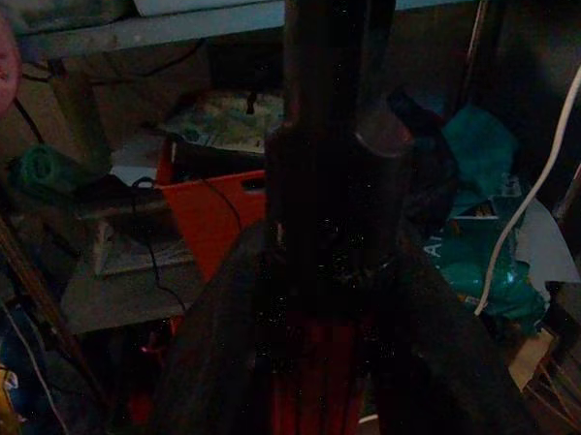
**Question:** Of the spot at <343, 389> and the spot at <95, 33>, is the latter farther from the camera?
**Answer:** yes

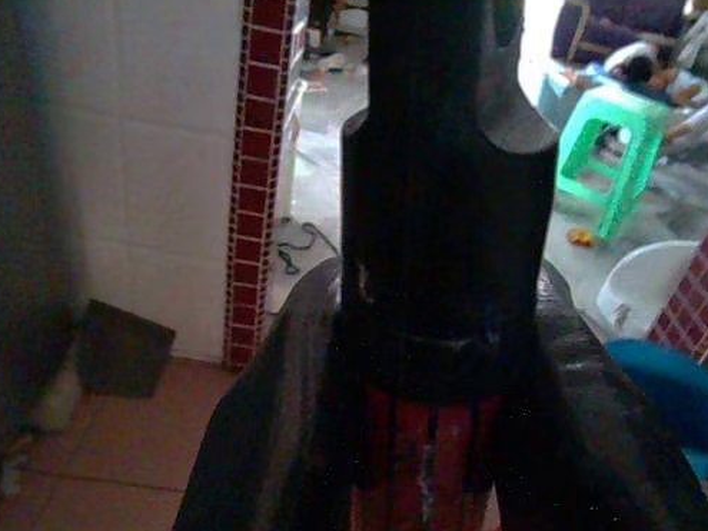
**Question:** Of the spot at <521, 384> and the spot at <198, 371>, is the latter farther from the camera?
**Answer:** yes

